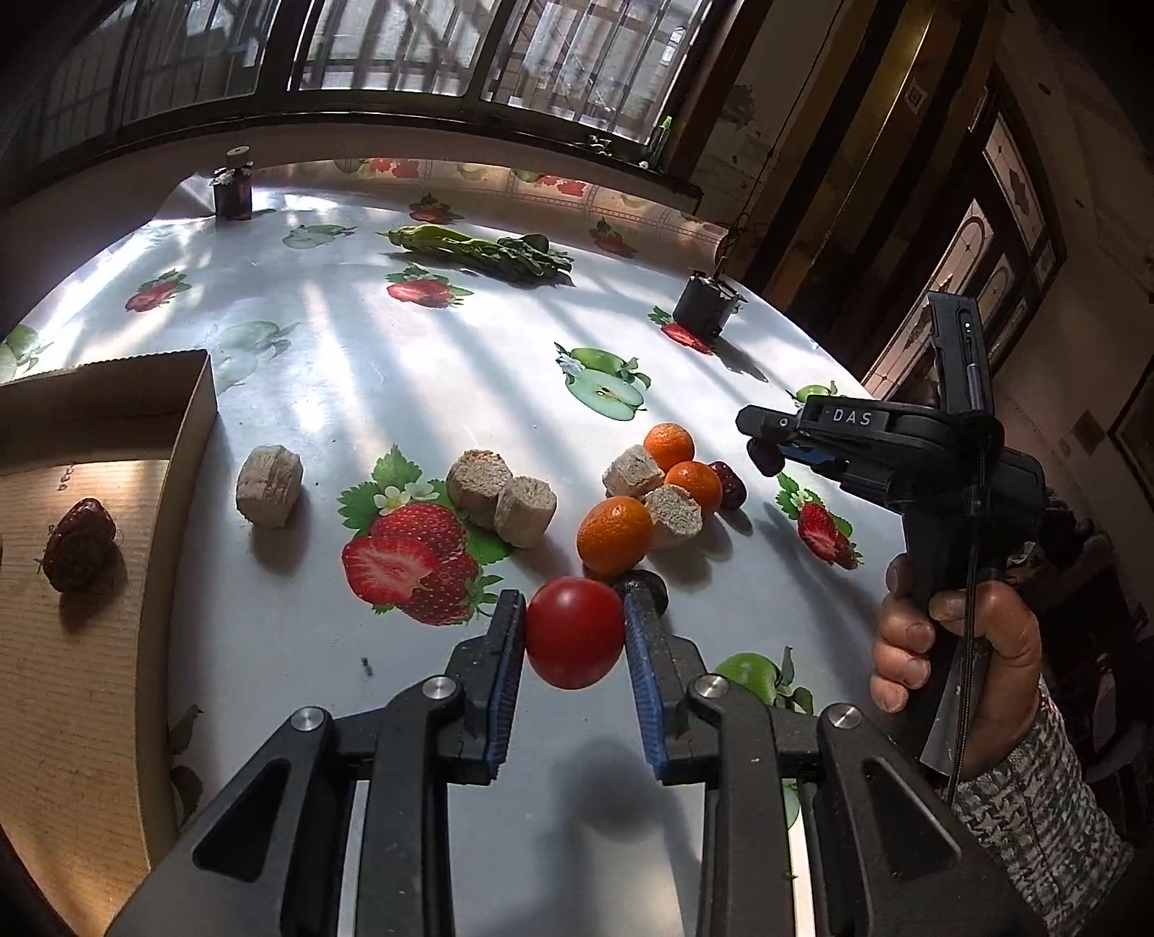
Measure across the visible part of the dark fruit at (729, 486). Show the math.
True size ~ 3.0 cm
Edge pixels: (723, 461), (736, 509)
Size in pixels = sqrt((736 - 723)**2 + (509 - 461)**2) = 50 px
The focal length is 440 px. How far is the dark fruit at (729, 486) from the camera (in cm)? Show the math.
Depth = focal length * true size / size in pixels = 440 * 3.0 / 50 = 26.4 cm
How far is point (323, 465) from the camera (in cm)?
18.8
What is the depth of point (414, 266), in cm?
36.7
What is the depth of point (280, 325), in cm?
24.8
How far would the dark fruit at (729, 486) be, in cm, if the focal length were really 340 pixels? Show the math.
Depth = focal length * true size / size in pixels = 340 * 3.0 / 50 = 20.4 cm
